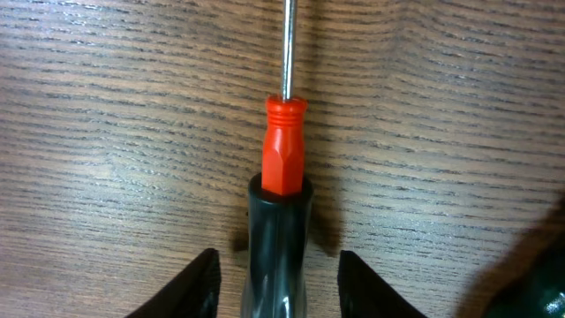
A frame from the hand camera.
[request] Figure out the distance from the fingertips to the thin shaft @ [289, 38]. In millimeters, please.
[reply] 69
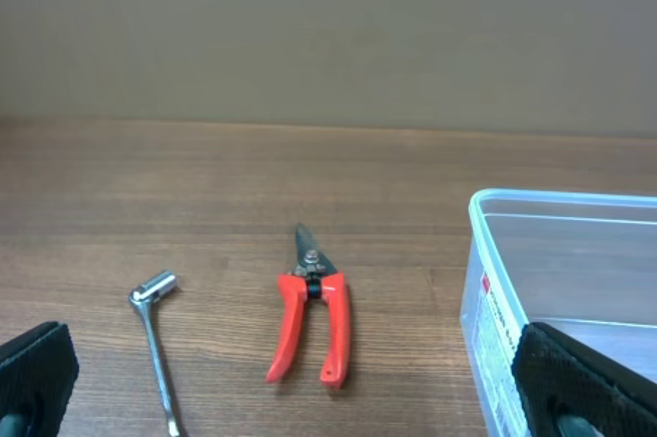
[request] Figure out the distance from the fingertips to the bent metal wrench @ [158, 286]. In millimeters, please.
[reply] 269
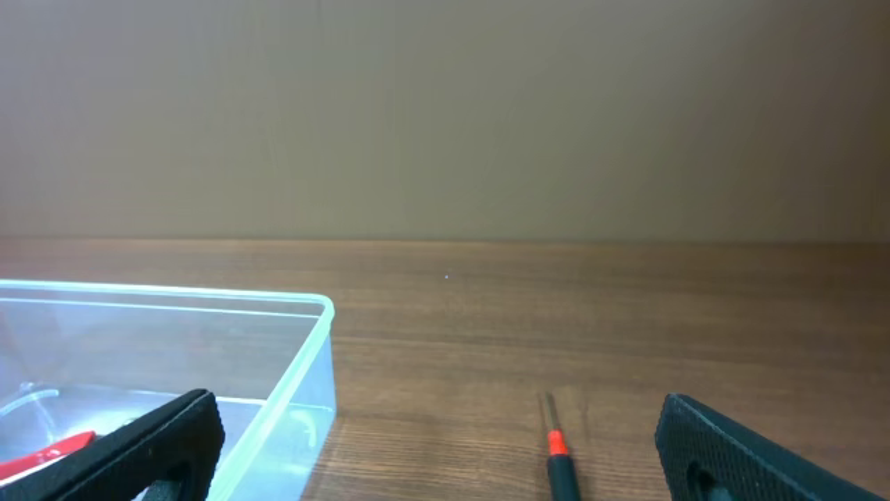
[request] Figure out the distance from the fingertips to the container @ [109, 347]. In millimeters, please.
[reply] 380
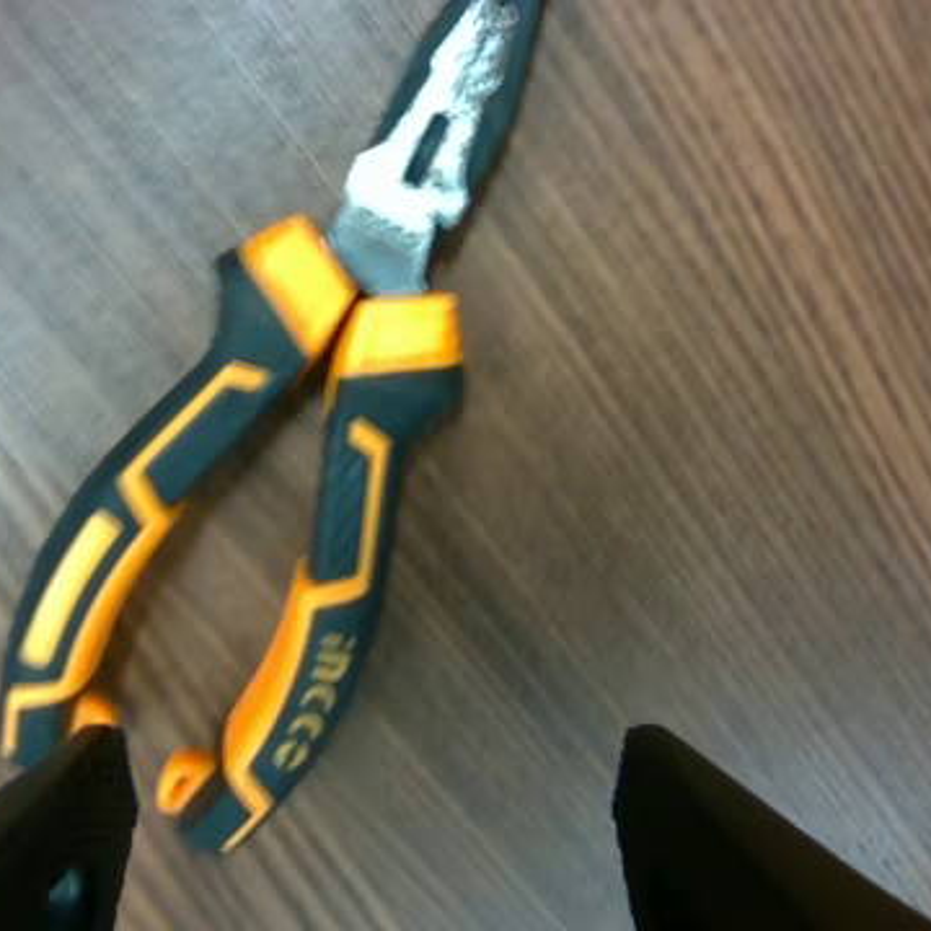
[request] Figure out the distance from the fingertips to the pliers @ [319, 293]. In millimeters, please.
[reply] 67
